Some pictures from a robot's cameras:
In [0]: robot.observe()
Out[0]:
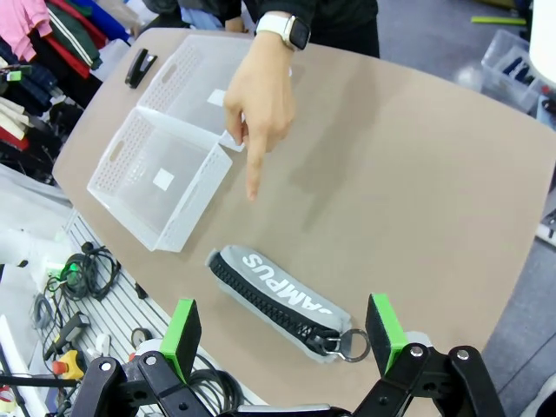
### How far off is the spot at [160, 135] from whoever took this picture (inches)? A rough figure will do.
26

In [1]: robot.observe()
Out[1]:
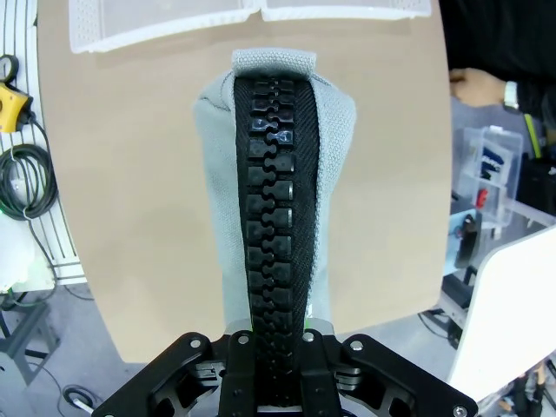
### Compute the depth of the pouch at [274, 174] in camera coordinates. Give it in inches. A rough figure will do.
3

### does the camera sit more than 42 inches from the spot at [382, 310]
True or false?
False.

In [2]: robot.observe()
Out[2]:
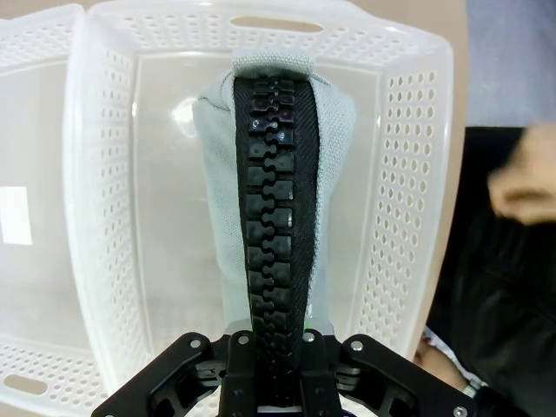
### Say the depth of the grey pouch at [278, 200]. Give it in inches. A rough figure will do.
3

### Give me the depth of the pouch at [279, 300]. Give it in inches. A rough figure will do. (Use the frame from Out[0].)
16

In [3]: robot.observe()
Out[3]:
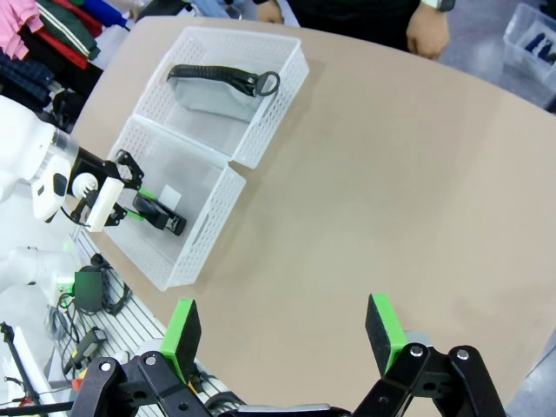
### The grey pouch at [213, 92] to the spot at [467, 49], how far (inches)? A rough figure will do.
55

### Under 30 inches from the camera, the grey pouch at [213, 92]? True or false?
True.

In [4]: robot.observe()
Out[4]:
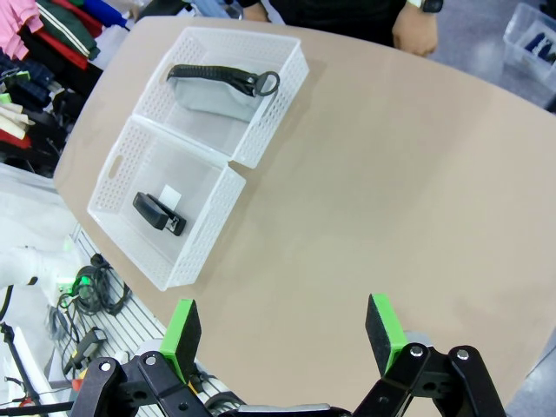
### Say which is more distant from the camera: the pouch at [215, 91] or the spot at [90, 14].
spot at [90, 14]

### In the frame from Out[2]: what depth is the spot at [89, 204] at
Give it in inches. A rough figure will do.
6

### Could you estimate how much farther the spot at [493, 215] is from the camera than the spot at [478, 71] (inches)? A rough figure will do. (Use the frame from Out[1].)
43

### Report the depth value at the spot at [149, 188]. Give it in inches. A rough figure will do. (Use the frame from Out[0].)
25

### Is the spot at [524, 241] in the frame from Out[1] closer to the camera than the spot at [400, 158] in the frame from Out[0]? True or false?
False.

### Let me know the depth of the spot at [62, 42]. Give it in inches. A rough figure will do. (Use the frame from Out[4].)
50

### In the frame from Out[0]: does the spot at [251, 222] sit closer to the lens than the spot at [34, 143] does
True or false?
True.

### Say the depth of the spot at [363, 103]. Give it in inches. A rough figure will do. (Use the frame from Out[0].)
20

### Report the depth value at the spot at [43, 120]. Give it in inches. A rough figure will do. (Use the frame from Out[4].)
85

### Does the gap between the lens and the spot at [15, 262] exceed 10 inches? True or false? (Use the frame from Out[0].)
True.

